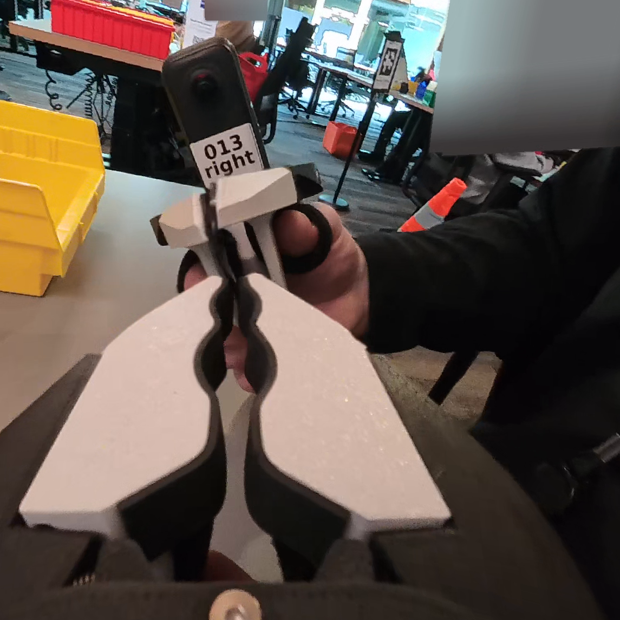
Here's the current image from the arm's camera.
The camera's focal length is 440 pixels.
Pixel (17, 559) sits 5 centimeters from the camera.
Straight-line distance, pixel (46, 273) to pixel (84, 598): 34 centimeters.
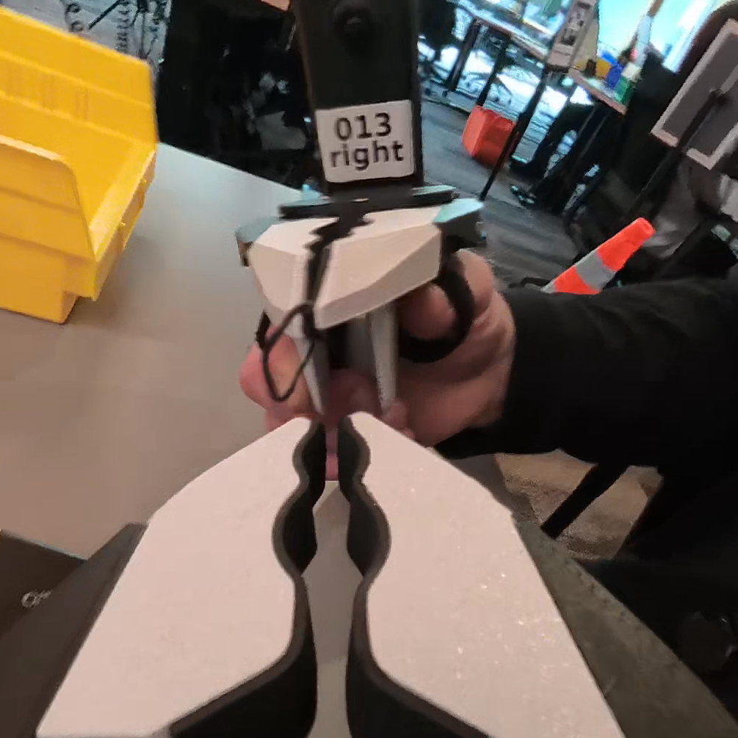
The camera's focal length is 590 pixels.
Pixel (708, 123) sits 190 centimeters from the camera.
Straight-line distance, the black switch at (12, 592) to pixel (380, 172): 23 centimeters.
